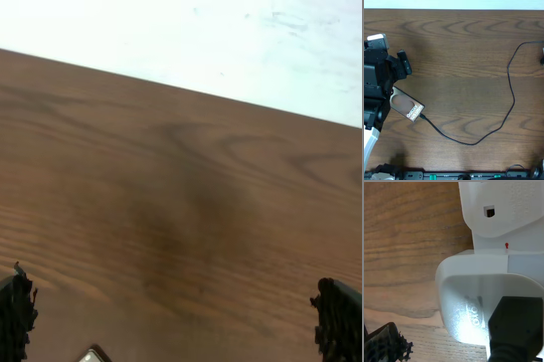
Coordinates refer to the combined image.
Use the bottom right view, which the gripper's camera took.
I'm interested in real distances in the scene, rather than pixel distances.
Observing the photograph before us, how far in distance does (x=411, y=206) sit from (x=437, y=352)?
0.15m

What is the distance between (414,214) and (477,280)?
4.02 inches

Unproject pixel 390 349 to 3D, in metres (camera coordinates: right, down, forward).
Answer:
(-0.034, 0.043, 0.094)

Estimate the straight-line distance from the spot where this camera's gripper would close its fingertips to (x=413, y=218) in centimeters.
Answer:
10.9

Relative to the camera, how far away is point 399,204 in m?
0.15

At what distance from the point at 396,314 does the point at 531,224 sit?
0.17 meters

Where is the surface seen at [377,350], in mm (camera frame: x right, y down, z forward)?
(-37, 38, 84)

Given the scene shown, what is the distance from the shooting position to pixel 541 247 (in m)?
0.08

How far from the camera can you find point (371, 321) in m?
0.21

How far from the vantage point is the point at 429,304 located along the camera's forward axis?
0.553 ft

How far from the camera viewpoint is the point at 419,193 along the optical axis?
0.14 meters

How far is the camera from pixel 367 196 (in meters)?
0.16

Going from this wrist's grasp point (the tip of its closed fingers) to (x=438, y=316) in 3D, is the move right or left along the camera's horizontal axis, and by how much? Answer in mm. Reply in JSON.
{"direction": "left", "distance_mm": 26}

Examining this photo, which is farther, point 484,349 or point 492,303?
point 484,349

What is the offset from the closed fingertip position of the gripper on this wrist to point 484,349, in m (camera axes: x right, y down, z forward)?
(0.018, 0.042, 0.063)

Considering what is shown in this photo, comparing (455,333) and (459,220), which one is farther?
(459,220)

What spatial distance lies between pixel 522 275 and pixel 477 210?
0.159ft

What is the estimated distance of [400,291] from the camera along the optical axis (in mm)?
179

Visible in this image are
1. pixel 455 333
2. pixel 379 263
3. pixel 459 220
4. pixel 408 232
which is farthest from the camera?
pixel 379 263

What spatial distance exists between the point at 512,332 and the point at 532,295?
1.03 inches

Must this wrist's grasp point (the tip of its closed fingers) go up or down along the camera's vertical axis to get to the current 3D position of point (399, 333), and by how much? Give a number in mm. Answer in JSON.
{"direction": "down", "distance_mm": 37}

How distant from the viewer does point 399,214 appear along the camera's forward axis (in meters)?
0.15

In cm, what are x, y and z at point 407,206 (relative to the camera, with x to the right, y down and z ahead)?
(-4.0, -5.7, 14.7)

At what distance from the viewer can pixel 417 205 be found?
5.61 inches

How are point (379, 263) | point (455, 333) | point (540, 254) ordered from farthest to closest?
1. point (379, 263)
2. point (455, 333)
3. point (540, 254)

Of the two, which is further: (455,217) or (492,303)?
(455,217)
